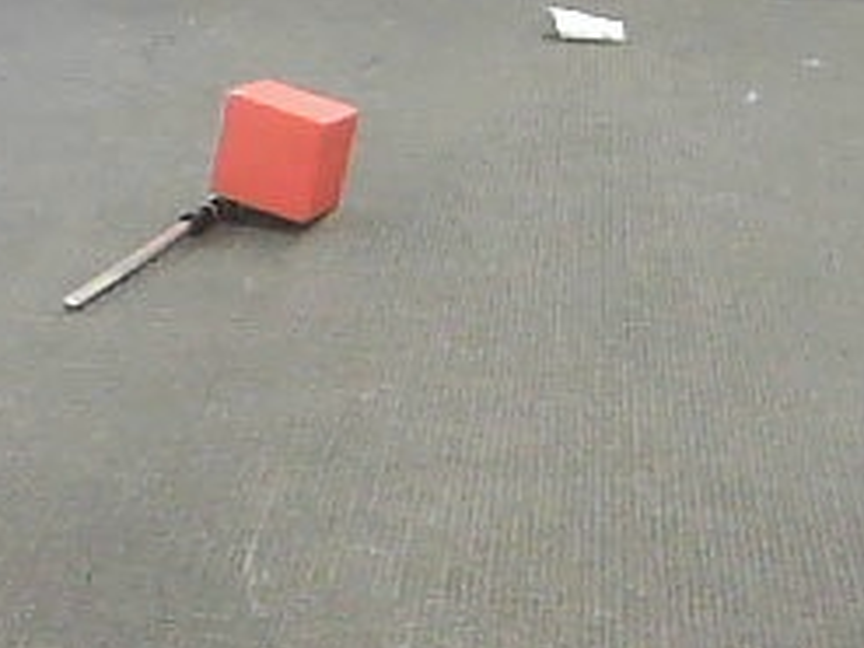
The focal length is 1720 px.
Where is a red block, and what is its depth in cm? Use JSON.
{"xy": [285, 138], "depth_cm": 57.5}
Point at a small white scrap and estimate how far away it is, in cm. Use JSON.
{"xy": [582, 29], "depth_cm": 84.5}
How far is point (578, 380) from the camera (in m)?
0.488
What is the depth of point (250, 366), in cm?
48.5
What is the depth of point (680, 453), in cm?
45.0
